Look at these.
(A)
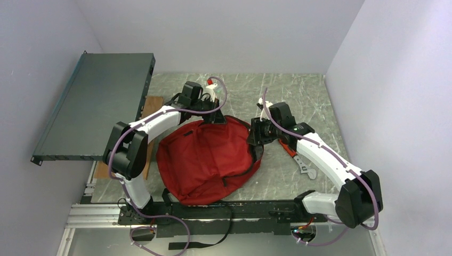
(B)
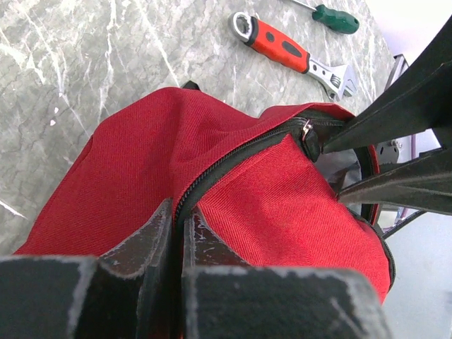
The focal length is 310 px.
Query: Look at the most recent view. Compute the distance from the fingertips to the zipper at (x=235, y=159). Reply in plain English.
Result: 35 millimetres from the fingertips.
